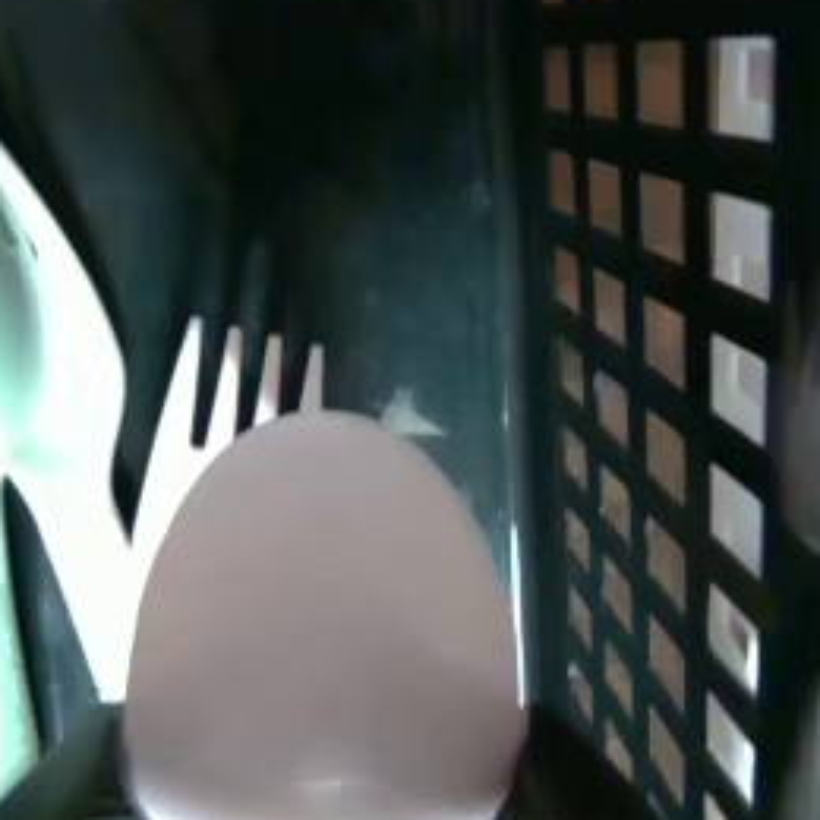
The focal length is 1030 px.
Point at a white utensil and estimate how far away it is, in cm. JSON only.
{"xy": [323, 714], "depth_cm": 9.2}
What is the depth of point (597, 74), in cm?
11.3
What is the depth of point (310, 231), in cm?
14.5
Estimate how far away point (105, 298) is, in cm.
14.8
